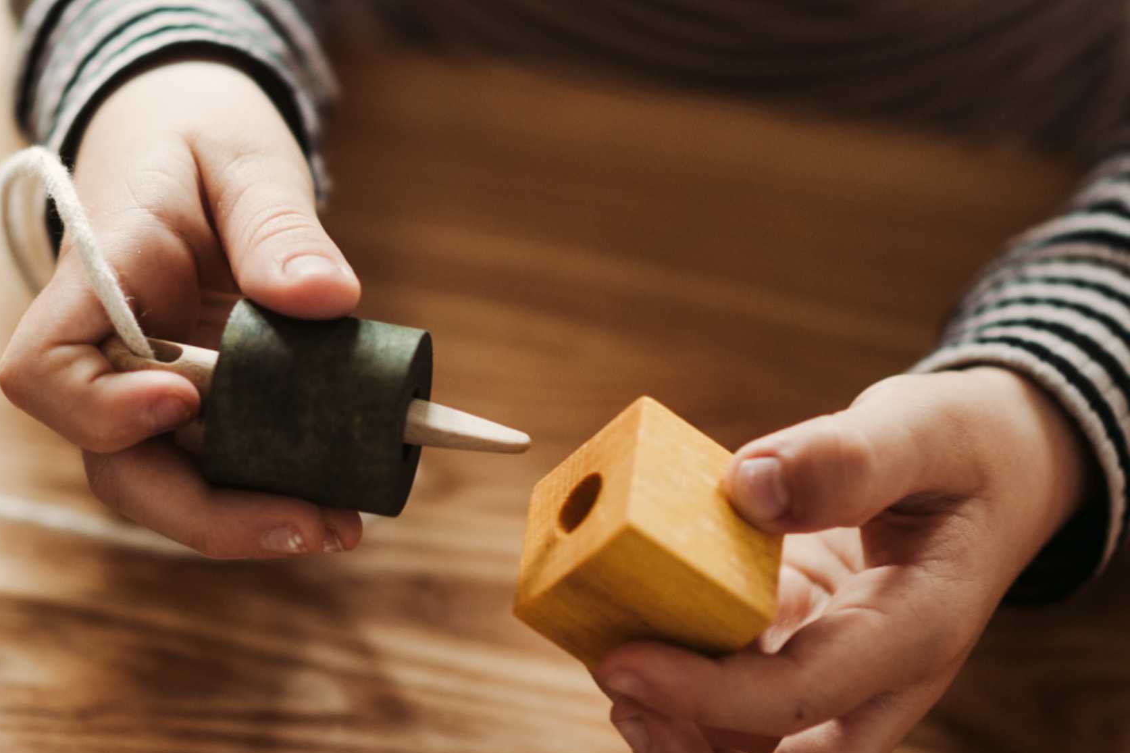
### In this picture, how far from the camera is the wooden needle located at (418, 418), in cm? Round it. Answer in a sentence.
Measured from the camera, the wooden needle located at (418, 418) is 35 cm away.

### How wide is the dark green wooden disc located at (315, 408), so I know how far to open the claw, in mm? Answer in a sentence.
From the image, the width of the dark green wooden disc located at (315, 408) is estimated at 31 mm.

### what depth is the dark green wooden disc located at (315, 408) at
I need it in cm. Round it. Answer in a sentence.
The dark green wooden disc located at (315, 408) lies at roughly 34 cm from the camera.

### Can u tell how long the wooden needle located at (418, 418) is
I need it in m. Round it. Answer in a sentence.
At full length, the wooden needle located at (418, 418) measures close to 0.07 m.

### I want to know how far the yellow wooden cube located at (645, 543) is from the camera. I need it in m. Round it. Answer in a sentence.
The camera is separated from the yellow wooden cube located at (645, 543) by 0.33 m.

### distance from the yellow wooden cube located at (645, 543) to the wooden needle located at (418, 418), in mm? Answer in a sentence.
The distance of the yellow wooden cube located at (645, 543) from the wooden needle located at (418, 418) is about 44 mm.

